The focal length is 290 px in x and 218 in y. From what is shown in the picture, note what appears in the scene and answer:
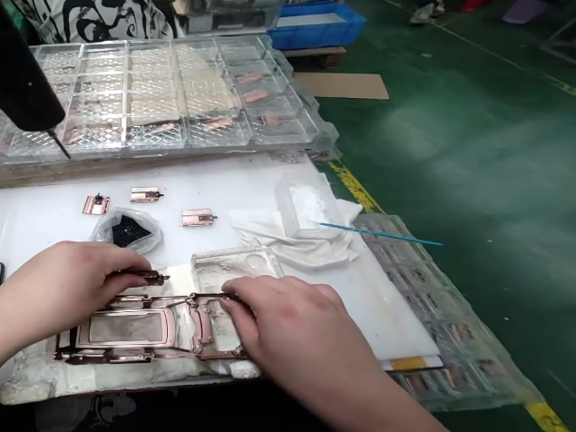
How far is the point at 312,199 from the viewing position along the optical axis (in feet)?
1.61

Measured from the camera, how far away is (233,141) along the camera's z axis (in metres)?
0.41

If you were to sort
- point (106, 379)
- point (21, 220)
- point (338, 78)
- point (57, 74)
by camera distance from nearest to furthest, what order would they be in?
point (106, 379) < point (21, 220) < point (57, 74) < point (338, 78)

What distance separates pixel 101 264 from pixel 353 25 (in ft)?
8.44

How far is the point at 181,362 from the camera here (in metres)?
0.29

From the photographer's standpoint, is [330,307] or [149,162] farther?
[149,162]

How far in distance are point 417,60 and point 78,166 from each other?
9.027 feet

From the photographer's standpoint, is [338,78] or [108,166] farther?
[338,78]

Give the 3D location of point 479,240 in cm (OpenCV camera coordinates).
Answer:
(75.6, 14.4, 174.0)

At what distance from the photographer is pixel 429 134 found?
220.0cm

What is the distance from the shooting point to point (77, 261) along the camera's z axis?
0.18 metres

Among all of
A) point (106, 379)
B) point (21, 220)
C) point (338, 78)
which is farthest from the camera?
point (338, 78)

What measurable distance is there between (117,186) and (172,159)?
127mm

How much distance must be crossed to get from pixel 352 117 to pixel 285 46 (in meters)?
0.71

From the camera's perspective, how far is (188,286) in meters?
0.34

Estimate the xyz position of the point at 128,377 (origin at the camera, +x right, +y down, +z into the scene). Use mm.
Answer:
(-155, 230, 262)

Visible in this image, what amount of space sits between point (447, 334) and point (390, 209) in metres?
0.93

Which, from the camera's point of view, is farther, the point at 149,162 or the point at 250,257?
the point at 149,162

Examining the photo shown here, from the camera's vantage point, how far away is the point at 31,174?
34.7cm

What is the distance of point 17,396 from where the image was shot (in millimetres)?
195

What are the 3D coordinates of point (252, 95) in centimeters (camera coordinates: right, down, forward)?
(-5.6, -27.3, 51.7)

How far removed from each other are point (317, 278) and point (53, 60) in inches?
27.52

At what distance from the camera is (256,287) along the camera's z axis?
0.27m
